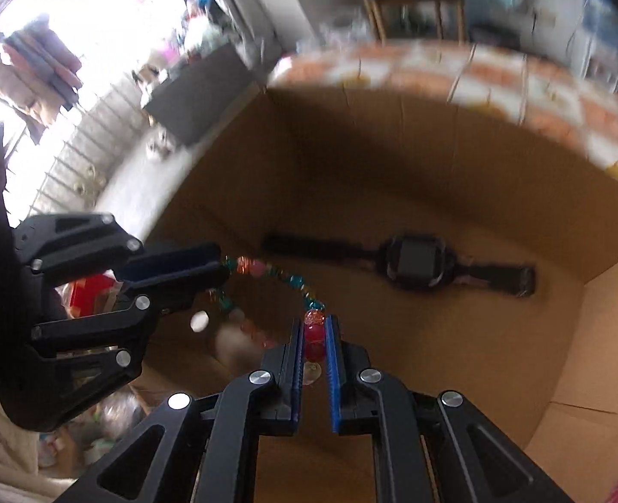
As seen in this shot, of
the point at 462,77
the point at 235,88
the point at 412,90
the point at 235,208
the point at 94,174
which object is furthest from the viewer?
the point at 94,174

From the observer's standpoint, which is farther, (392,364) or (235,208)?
(235,208)

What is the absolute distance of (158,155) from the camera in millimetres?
1366

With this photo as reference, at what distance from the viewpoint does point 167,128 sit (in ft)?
3.717

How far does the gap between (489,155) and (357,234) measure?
13.1 cm

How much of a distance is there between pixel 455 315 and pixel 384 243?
0.270ft

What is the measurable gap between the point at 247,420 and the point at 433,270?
16.7 cm

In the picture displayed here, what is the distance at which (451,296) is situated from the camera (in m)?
0.181

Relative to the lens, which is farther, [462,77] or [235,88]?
[235,88]

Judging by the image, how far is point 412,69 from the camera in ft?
0.994

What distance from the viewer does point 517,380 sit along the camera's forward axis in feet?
0.443

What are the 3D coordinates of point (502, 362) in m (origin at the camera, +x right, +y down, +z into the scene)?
(0.145, 0.081, 0.146)

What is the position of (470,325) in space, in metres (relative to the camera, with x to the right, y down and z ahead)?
(0.122, 0.055, 0.167)

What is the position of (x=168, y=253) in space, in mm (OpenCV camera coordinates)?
(-73, 0, 123)

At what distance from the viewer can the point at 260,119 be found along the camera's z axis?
0.191 meters

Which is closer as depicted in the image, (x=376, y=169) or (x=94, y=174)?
(x=376, y=169)

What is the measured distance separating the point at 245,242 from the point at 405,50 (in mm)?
416

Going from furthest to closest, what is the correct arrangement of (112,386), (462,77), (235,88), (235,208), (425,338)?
1. (235,88)
2. (462,77)
3. (235,208)
4. (425,338)
5. (112,386)

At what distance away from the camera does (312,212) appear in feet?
0.836

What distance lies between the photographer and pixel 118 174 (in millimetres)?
1747

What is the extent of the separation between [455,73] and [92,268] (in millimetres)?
453

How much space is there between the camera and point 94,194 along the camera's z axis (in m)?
1.774

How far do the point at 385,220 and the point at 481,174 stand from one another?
94 mm
